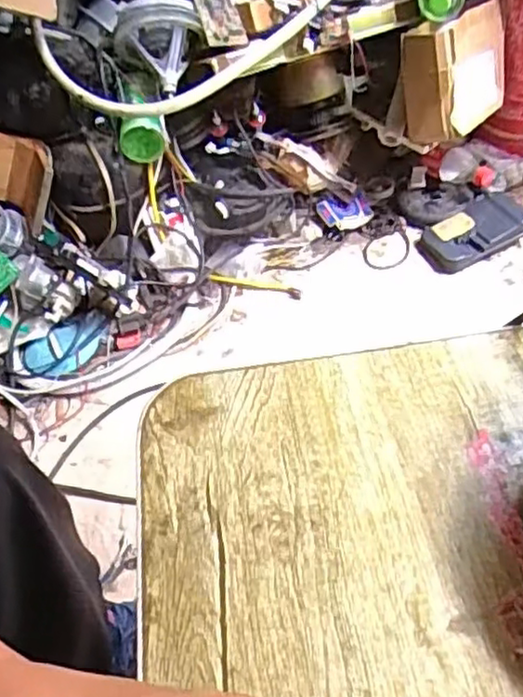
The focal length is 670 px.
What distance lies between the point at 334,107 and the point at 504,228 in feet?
1.138

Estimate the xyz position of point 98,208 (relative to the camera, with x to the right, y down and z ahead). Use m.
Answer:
(-0.259, -0.223, 1.094)

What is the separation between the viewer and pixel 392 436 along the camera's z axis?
37.6cm

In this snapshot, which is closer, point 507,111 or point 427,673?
point 427,673

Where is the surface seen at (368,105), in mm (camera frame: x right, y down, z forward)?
(176, -399, 1112)

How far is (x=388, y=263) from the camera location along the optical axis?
3.808 ft

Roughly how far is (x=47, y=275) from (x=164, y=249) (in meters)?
0.188

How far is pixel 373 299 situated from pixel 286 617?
0.848m

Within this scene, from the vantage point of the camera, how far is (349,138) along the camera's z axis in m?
1.170

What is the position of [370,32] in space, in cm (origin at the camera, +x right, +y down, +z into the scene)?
(17.2, -49.9, 107.1)

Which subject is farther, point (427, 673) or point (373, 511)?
point (373, 511)

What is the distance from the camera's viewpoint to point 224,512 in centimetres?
35.3

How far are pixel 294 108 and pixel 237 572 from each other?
94.7 centimetres

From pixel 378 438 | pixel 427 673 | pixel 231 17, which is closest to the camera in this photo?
pixel 427 673

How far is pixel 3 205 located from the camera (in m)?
1.074

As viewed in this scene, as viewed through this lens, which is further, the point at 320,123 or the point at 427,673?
the point at 320,123

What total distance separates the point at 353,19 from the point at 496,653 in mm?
1034

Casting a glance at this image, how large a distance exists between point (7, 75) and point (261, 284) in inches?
19.15

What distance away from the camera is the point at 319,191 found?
117.0 cm

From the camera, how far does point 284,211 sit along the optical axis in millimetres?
1154

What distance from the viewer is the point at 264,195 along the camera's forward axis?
3.666ft

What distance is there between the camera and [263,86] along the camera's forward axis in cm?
105.7

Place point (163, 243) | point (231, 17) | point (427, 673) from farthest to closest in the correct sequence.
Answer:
point (163, 243)
point (231, 17)
point (427, 673)
